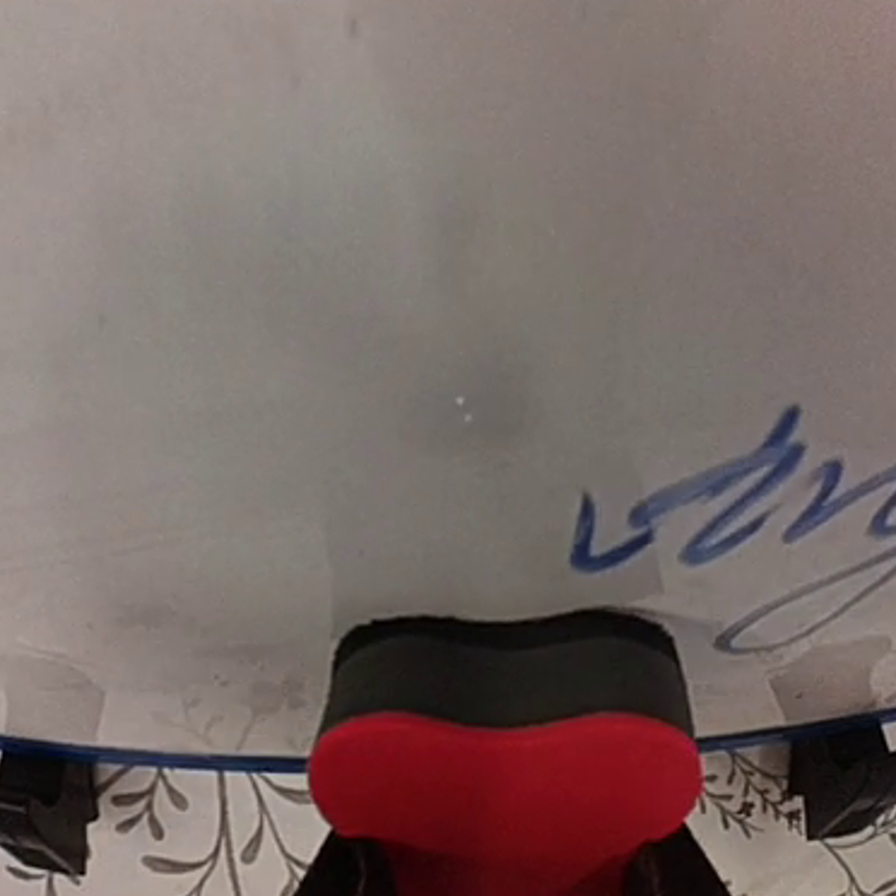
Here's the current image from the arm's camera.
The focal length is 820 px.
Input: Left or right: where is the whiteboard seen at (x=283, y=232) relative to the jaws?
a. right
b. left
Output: b. left
